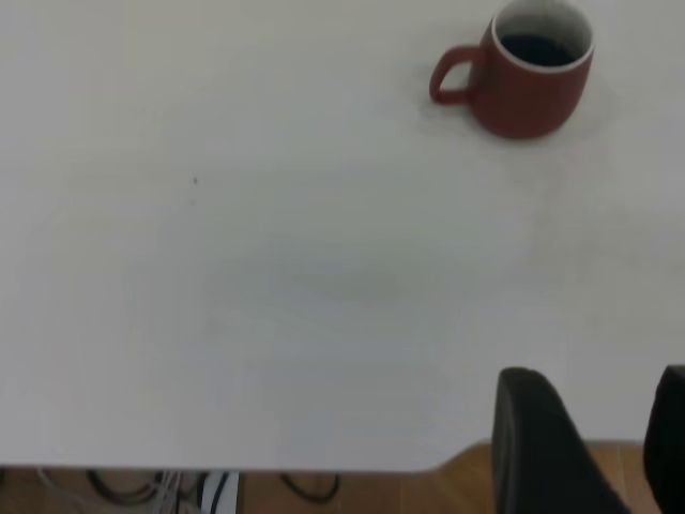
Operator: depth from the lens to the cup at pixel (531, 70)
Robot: 49.7 cm
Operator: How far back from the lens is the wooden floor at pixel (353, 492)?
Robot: 120.7 cm
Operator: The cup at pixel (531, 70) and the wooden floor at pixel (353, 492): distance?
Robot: 91.5 cm
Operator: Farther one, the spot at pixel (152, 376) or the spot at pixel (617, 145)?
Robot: the spot at pixel (617, 145)
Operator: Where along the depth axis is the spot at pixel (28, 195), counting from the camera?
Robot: 54.6 cm
